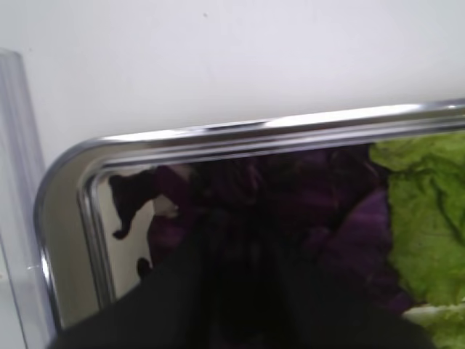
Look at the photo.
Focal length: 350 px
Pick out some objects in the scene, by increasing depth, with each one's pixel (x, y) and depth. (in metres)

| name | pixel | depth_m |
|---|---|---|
| purple cabbage | [333, 201] | 0.119 |
| green lettuce leaf | [426, 189] | 0.125 |
| clear plastic container | [26, 321] | 0.157 |

